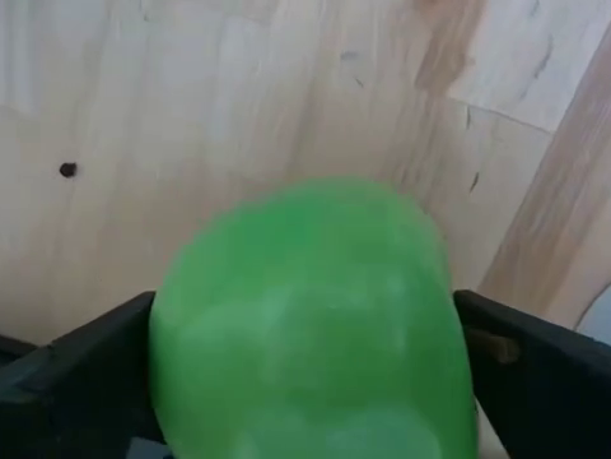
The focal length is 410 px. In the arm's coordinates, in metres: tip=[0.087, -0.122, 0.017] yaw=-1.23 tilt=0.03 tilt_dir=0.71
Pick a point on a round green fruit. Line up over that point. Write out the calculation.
Round green fruit: pixel (311, 324)
Where the gripper would land: (306, 305)
Error right in the image ≈ -0.001 m
Error up in the image ≈ 0.017 m (measured in the arm's xy plane; from this camera angle, the point appears below the landing spot)
Image right, in the arm's axes = (cos(yaw), sin(yaw)) = (cos(-1.23), sin(-1.23)) = (0.334, -0.942)
Image up, in the arm's axes = (-sin(yaw), cos(yaw)) = (0.942, 0.334)
Move = error right · image right + error up · image up = -0.001 · (0.334, -0.942) + 0.017 · (0.942, 0.334) = (0.016, 0.007) m
Goal = tip + move = (0.087, -0.122) + (0.016, 0.007) = (0.103, -0.115) m
Length of the move = √(0.016² + 0.007²) = 0.017 m
Lined up already (within 0.02 m)? 0.017 < 0.02, so yes
